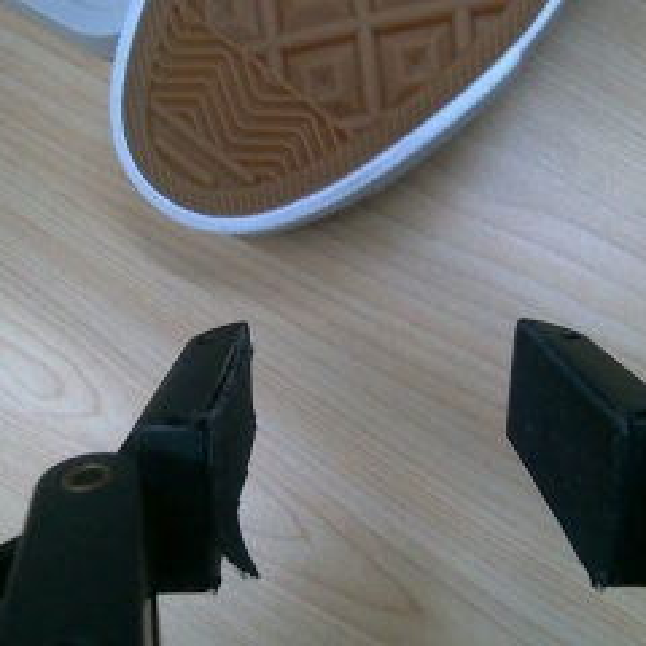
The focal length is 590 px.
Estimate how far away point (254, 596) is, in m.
0.176
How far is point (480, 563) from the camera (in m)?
0.176
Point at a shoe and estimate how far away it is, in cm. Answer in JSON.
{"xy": [289, 100], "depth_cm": 15.1}
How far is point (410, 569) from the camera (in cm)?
17.6
